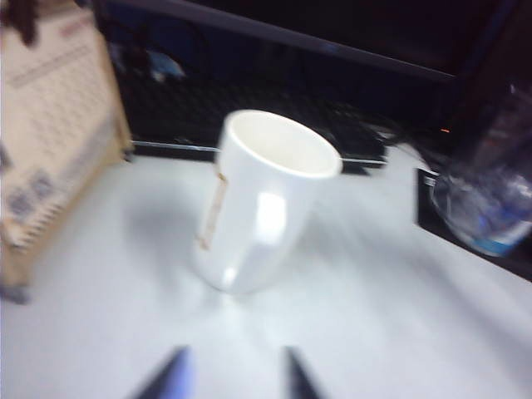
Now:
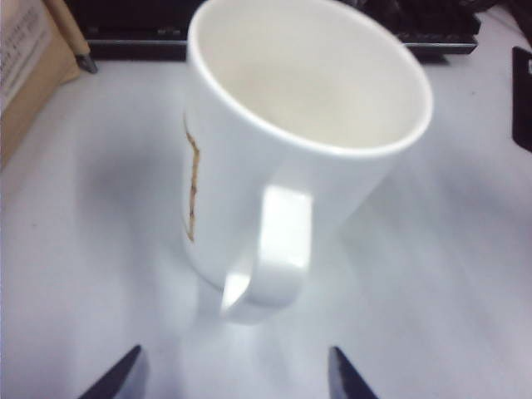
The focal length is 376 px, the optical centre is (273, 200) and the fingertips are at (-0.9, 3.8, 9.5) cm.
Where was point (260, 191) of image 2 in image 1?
[258, 196]
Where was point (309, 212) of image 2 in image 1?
[283, 205]
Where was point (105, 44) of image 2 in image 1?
[142, 144]
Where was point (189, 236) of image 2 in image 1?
[204, 247]
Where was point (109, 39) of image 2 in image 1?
[146, 141]
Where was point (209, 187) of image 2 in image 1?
[229, 202]
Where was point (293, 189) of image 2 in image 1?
[276, 195]
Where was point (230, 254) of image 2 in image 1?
[234, 248]
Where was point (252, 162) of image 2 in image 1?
[256, 180]
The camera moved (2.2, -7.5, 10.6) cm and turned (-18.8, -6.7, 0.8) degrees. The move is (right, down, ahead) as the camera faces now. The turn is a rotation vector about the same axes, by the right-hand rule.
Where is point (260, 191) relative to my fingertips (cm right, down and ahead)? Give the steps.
Match in image 1: (258, 196)
Lens distortion: small
With the camera's turn undone = (258, 196) rotated by (18.8, 6.7, -0.8) degrees = (302, 67)
Parallax in y = 67 - 191 = -124 px
Pixels from centre = 67 - 200 = -133 px
Depth = (focal length · move down - pixels from centre · move ahead) / parallax = (376 · (-7.5) - (-133) · 10.6) / (-124) = (-2820 - (-1409.8)) / (-124) = -1410.2 / (-124) = 11.4 cm
Right of the camera = (x - centre x) · depth / focal length = (260 - 273) · 11.4 / 376 = -0.4 cm
Down from the camera = (y - centre y) · depth / focal length = (191 - 200) · 11.4 / 376 = -0.3 cm
Offset = (right, down, depth) - fingertips = (-0.4, -0.3, 11.4) - (-0.9, 3.8, 9.5) = (0.5, -4.1, 1.9) cm
Would closing now pinch that exact spot? no
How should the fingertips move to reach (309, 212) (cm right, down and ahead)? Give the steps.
Match in image 1: (283, 205)
Lens distortion: small
With the camera's turn undone = (283, 205) rotated by (18.8, 6.7, -0.8) degrees = (329, 76)
Parallax in y = 76 - 212 = -136 px
Pixels from centre = 76 - 200 = -124 px
Depth = (focal length · move down - pixels from centre · move ahead) / parallax = (376 · (-7.5) - (-124) · 10.6) / (-136) = (-2820 - (-1314.4)) / (-136) = -1505.6 / (-136) = 11.1 cm
Right of the camera = (x - centre x) · depth / focal length = (309 - 273) · 11.1 / 376 = 1.1 cm
Down from the camera = (y - centre y) · depth / focal length = (212 - 200) · 11.1 / 376 = 0.4 cm
Offset = (right, down, depth) - fingertips = (1.1, 0.4, 11.1) - (-0.9, 3.8, 9.5) = (2.0, -3.4, 1.6) cm
Would closing now pinch that exact spot? no
